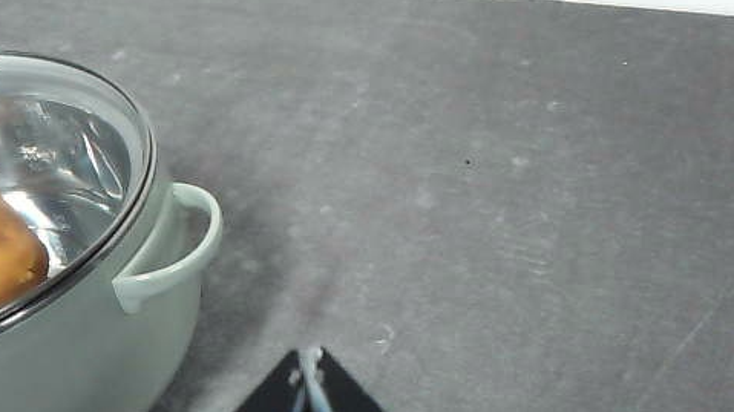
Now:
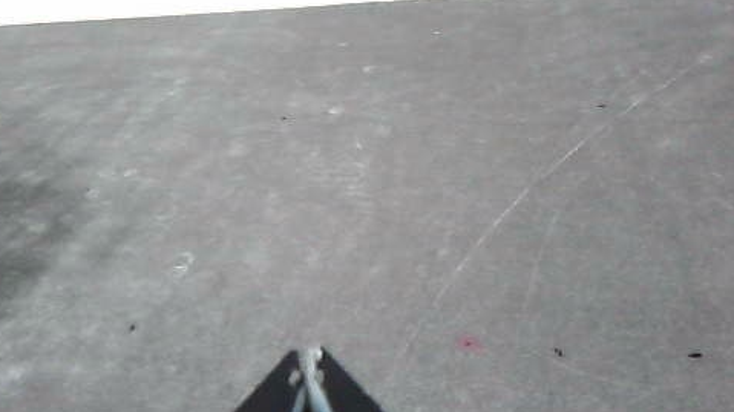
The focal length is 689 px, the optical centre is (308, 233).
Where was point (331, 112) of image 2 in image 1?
[515, 163]
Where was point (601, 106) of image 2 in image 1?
out of view
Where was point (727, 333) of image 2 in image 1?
out of view
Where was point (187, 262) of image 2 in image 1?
[388, 337]
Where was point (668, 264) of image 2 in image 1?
out of view
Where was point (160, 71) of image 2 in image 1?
[340, 70]
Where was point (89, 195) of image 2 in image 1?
[292, 233]
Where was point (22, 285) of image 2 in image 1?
[247, 334]
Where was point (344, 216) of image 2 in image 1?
[531, 310]
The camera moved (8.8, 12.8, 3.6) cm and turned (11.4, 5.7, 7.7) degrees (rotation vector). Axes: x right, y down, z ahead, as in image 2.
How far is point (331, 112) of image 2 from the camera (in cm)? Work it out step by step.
Match in image 1: (515, 163)
Lens distortion: small
Corrected for the turn = (515, 163) rotated by (-11.4, -5.7, -7.7) degrees = (440, 278)
Shift in y = 278 − 112 = 166 px
Pixels from centre = 278 − 233 = 45 px
Depth = (focal length × move down − pixels from centre × move ahead) ÷ shift = (689 × 12.8 − 45 × 3.6) ÷ 166 = (8819.2 − 162) ÷ 166 = 8657.2 ÷ 166 = 52.2 cm
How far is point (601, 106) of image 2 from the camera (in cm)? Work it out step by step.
Match in image 1: out of view, so can't triangulate
Depth by eye ≈ 47.1 cm
